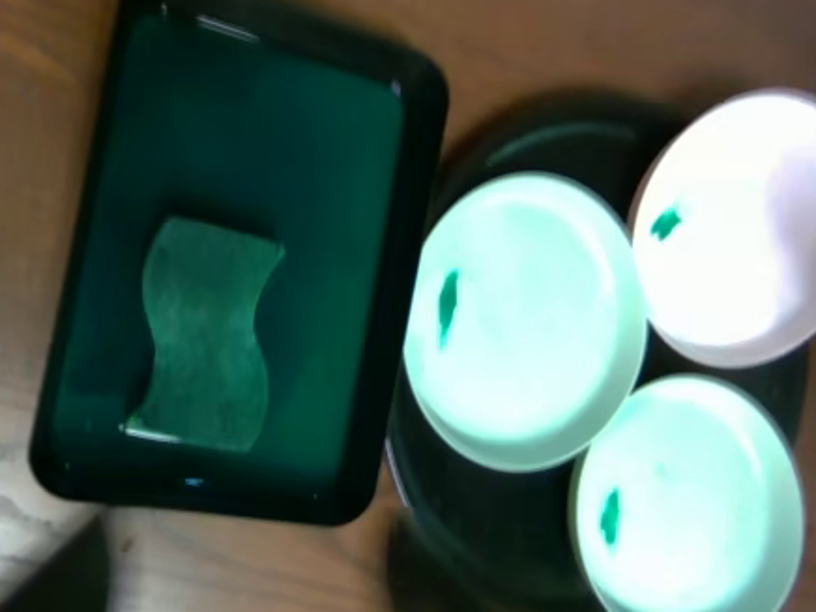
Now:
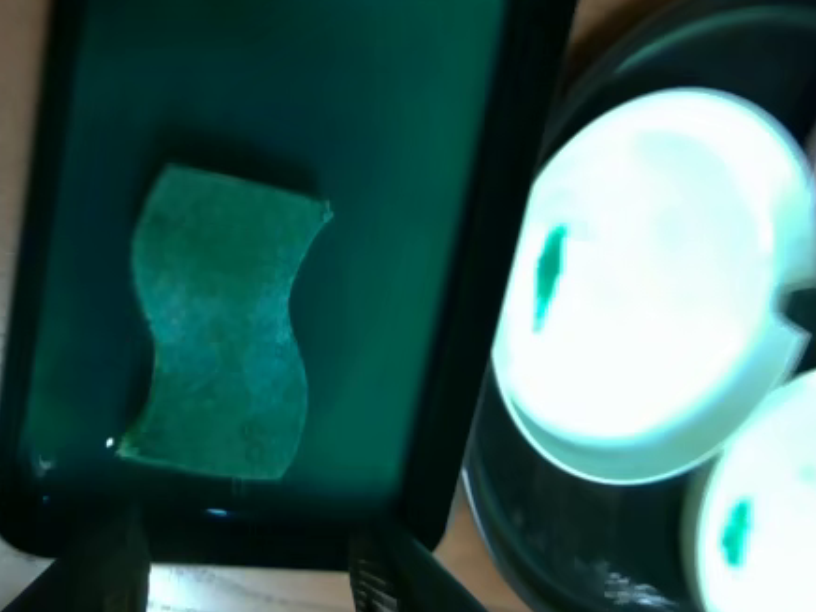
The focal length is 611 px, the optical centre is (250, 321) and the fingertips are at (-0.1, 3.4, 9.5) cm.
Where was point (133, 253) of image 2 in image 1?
[143, 277]
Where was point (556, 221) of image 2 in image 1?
[451, 267]
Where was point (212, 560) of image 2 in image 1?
[198, 508]
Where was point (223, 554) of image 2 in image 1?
[206, 506]
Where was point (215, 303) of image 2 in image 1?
[201, 315]
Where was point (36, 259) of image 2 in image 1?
[71, 284]
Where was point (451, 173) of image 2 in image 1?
[372, 228]
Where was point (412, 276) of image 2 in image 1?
[345, 303]
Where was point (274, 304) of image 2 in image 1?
[243, 316]
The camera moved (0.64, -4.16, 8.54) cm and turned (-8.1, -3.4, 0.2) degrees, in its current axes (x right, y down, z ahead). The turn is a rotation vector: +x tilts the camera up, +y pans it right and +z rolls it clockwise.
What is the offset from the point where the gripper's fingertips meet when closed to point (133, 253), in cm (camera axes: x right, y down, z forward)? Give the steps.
In image 1: (143, 277)
Lens distortion: small
With the camera's turn undone = (143, 277) rotated by (8.1, 3.4, -0.2) degrees = (178, 190)
Shift in y = 190 - 253 = -63 px
Pixels from centre = 190 - 321 = -131 px
Depth = (focal length * move down - pixels from centre * move ahead) / shift = (611 * (-4.16) - (-131) * 8.54) / (-63) = (-2541.76 - (-1118.74)) / (-63) = -1423.02 / (-63) = 22.6 cm
Right of the camera = (x - centre x) * depth / focal length = (133 - 250) * 22.6 / 611 = -4.3 cm
Down from the camera = (y - centre y) * depth / focal length = (253 - 321) * 22.6 / 611 = -2.5 cm
Offset = (right, down, depth) - fingertips = (-4.3, -2.5, 22.6) - (-0.1, 3.4, 9.5) = (-4.2, -5.9, 13.1) cm
If I closed now, would that point be between the fingertips? no
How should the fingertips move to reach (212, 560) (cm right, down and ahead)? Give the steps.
In image 1: (198, 508)
Lens distortion: small
With the camera's turn undone = (198, 508) rotated by (8.1, 3.4, -0.2) degrees = (236, 417)
Shift in y = 417 - 560 = -143 px
Pixels from centre = 417 - 321 = 96 px
Depth = (focal length * move down - pixels from centre * move ahead) / shift = (611 * (-4.16) - 96 * 8.54) / (-143) = (-2541.76 - 819.84) / (-143) = -3361.6 / (-143) = 23.5 cm
Right of the camera = (x - centre x) * depth / focal length = (212 - 250) * 23.5 / 611 = -1.5 cm
Down from the camera = (y - centre y) * depth / focal length = (560 - 321) * 23.5 / 611 = 9.2 cm
Offset = (right, down, depth) - fingertips = (-1.5, 9.2, 23.5) - (-0.1, 3.4, 9.5) = (-1.4, 5.8, 14.0) cm
If I closed now, would that point be between the fingertips? no
